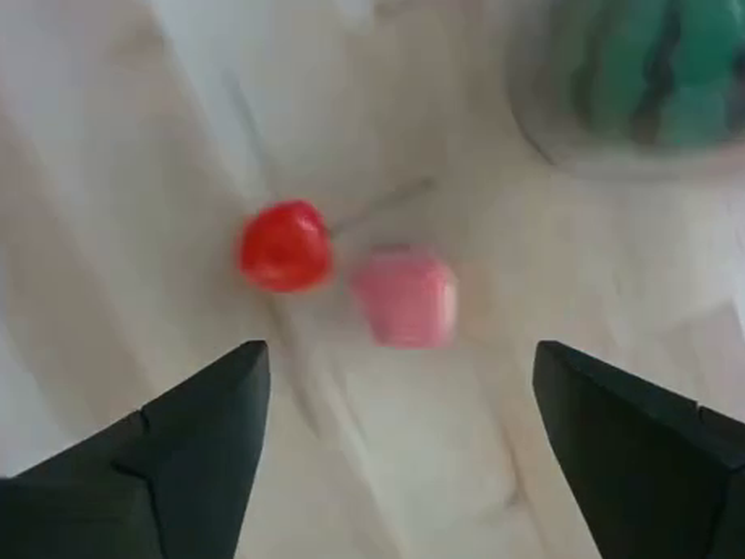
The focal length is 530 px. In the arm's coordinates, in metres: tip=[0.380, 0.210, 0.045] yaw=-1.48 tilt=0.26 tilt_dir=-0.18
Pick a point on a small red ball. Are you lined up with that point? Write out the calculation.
Small red ball: at (284, 248)
Where the gripper would land: (402, 336)
Error right in the picture ≈ -0.030 m
Error up in the picture ≈ 0.022 m
Picture right, in the arm's axes = (cos(yaw), sin(yaw)) = (cos(-1.48), sin(-1.48)) = (0.091, -0.996)
Picture up, in the arm's axes = (-sin(yaw), cos(yaw)) = (0.996, 0.091)
Move = error right × picture right + error up × picture up = -0.030 × (0.091, -0.996) + 0.022 × (0.996, 0.091) = (0.019, 0.032) m
Goal = tip + move = (0.380, 0.210) + (0.019, 0.032) = (0.399, 0.242) m
Length of the move = √(0.019² + 0.032²) = 0.037 m
Lined up (within 0.02 m)? 0.037 ≥ 0.02, so no
